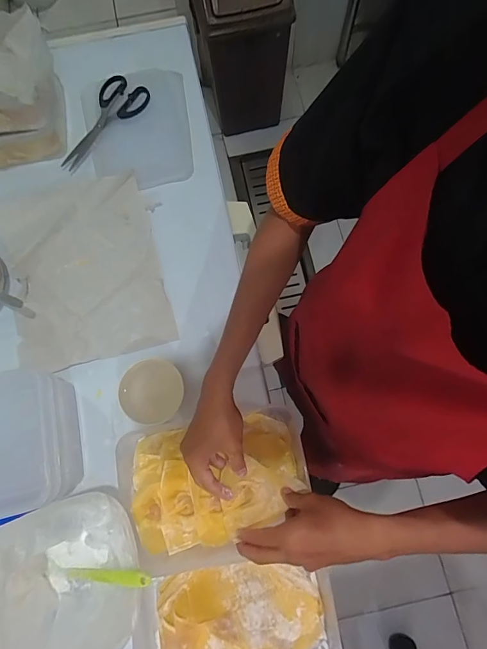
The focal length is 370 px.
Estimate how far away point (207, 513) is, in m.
0.462
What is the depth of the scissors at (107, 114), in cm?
63.9
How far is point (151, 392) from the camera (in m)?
0.511
